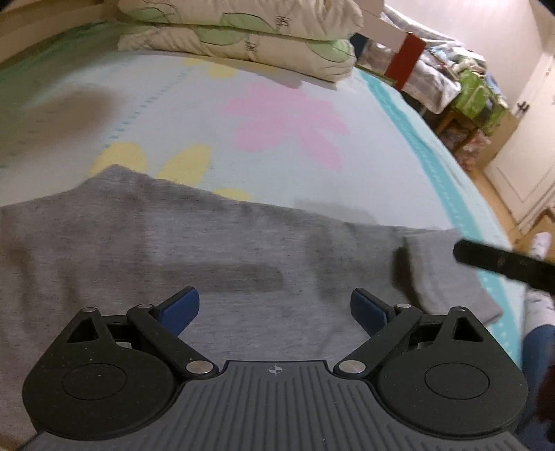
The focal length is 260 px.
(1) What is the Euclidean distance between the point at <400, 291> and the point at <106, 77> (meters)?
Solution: About 0.593 m, straight-line.
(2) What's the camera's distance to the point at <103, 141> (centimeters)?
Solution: Roughly 24.8 cm from the viewpoint.
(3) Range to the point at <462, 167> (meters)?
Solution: Approximately 1.769 m.
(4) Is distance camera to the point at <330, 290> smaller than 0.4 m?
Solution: yes
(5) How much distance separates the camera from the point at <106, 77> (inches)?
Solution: The depth is 13.8 in.
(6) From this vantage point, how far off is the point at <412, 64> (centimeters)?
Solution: 87.3 cm or so.
